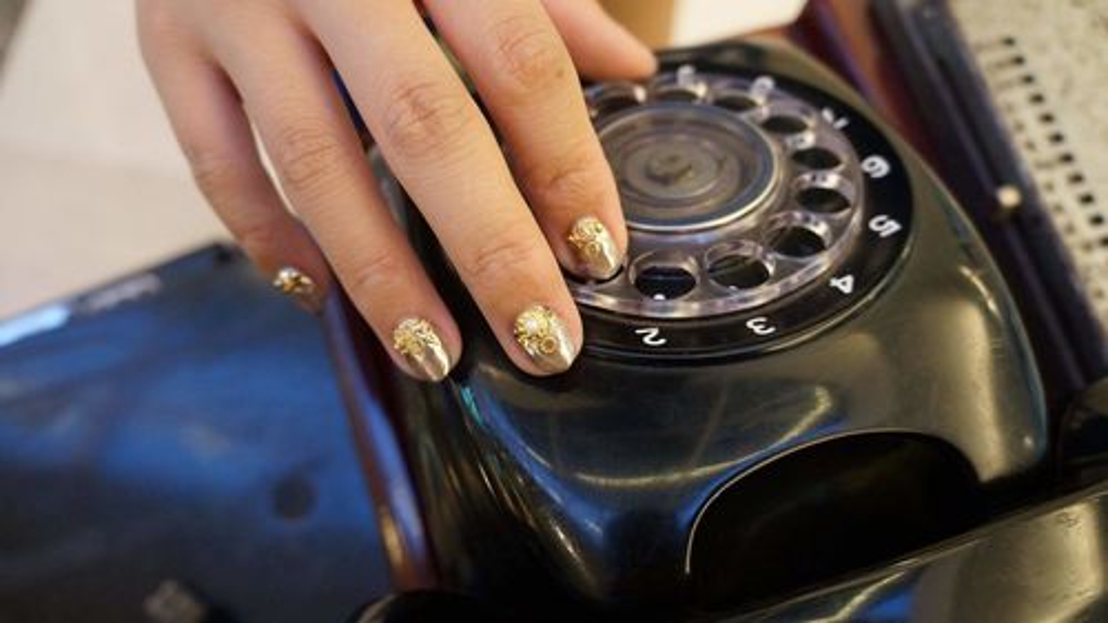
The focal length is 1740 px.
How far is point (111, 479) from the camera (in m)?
0.555
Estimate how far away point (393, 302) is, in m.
0.437
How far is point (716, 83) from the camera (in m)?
0.477
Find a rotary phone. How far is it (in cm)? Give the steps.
Pixel: (716, 369)
Edges: (391, 542), (976, 236)
Size in pixels = sqrt((976 - 391)^2 + (542 - 236)^2) = 660 px
Actual size: about 15.5 cm
Distance from the camera = focal length * actual size / size in pixels = 1740 * 15.5 / 660 = 40.9 cm
